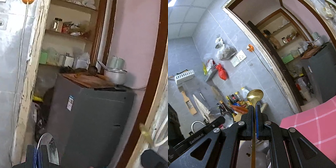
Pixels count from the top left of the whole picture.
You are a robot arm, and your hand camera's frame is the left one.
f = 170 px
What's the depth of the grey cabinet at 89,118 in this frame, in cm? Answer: Around 118.9 cm.
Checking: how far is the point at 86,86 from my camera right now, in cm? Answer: About 116.3 cm.
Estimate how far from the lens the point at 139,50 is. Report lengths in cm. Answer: It's 139.6 cm away.
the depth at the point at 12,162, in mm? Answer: It's roughly 686 mm from the lens.
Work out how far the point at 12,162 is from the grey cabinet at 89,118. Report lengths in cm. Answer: ~63.2 cm
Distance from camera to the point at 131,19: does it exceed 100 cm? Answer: Yes
